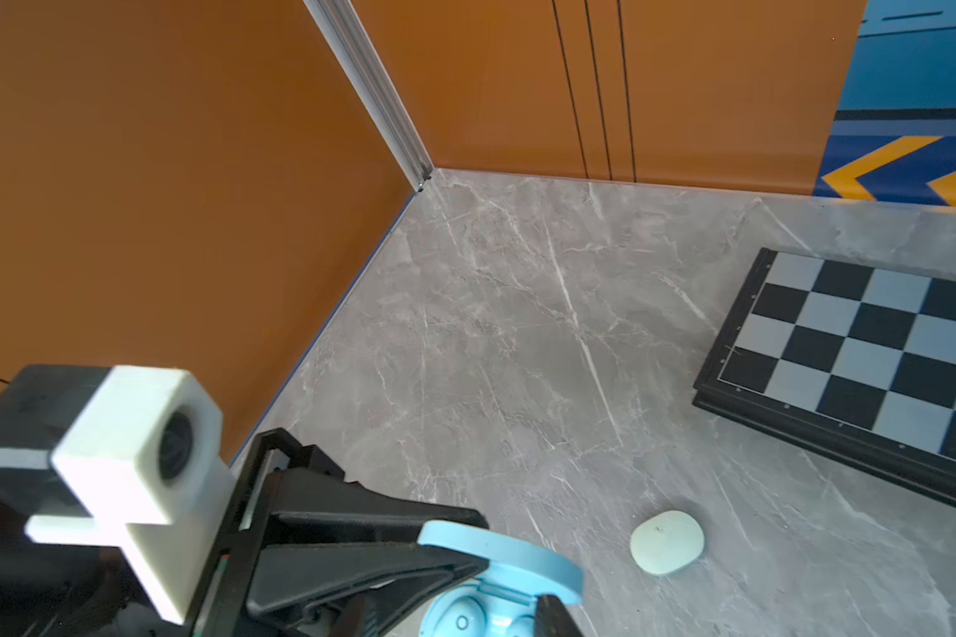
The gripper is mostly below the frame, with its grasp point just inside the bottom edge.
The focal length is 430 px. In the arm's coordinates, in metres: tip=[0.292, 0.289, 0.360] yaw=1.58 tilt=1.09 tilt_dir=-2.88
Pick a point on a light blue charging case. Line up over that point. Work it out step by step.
Light blue charging case: at (525, 572)
Where the gripper would land: (530, 631)
Gap right in the picture ≈ 0.006 m
Gap up in the picture ≈ 0.014 m
Picture right, in the arm's axes = (cos(yaw), sin(yaw)) = (cos(1.58), sin(1.58)) = (-0.009, 1.000)
Picture up, in the arm's axes = (-sin(yaw), cos(yaw)) = (-1.000, -0.009)
Move = gap right * picture right + gap up * picture up = 0.006 * (-0.009, 1.000) + 0.014 * (-1.000, -0.009) = (-0.014, 0.006) m
Target = tip + move = (0.292, 0.289) + (-0.014, 0.006) = (0.278, 0.295) m
Distance to move = sqrt((-0.014)^2 + 0.006^2) = 0.015 m
Already lined up (within 0.02 m)? 0.015 < 0.02, so yes
